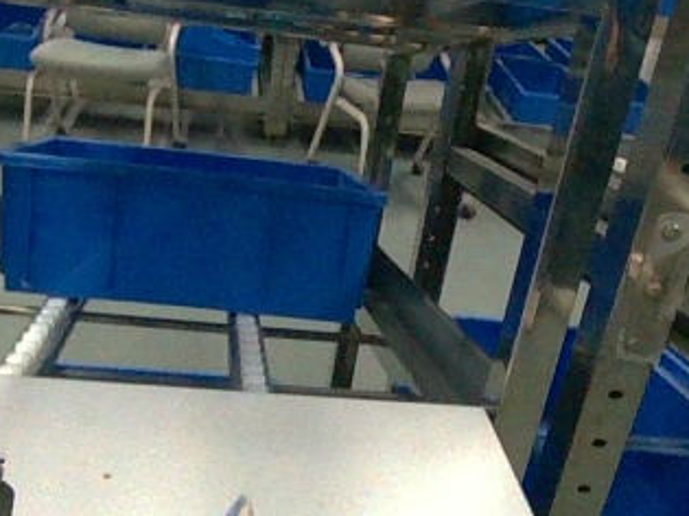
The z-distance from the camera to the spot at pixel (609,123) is 615 millimetres.
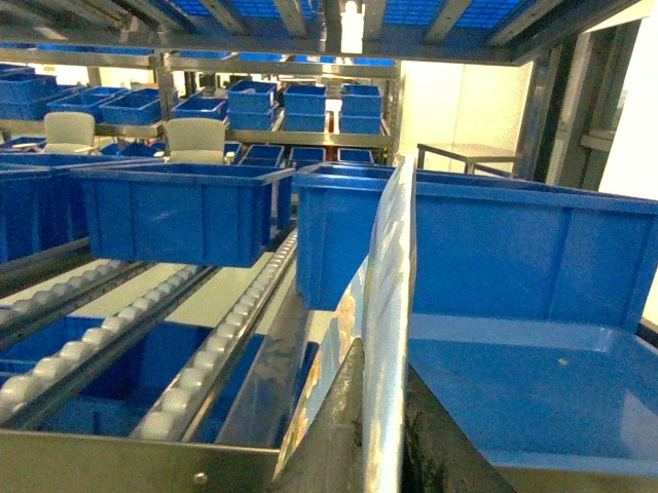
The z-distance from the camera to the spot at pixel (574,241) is 494 millimetres.
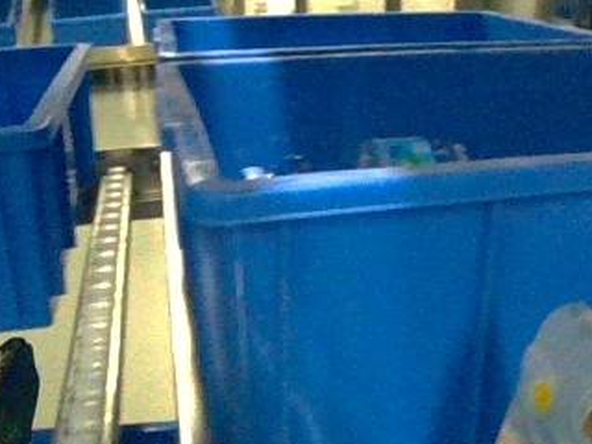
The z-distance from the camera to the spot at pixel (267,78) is 653 millimetres.
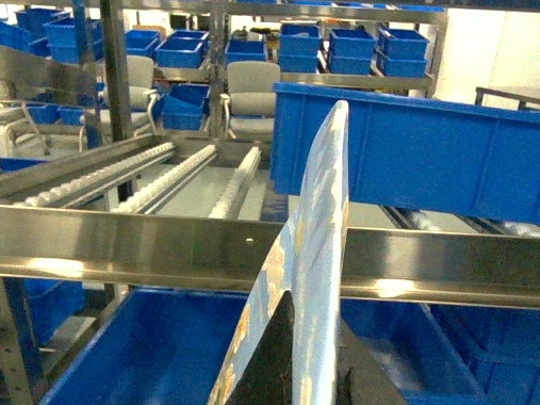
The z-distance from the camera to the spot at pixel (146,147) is 1338 millimetres.
